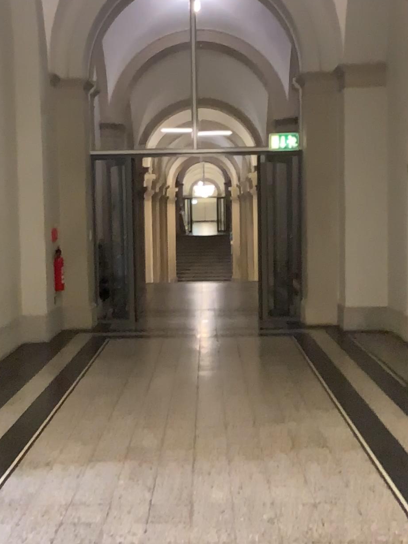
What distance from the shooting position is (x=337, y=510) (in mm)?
3415

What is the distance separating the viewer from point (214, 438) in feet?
14.7

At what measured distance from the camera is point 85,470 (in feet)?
12.9

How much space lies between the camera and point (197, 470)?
3.95 metres

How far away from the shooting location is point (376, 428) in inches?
181
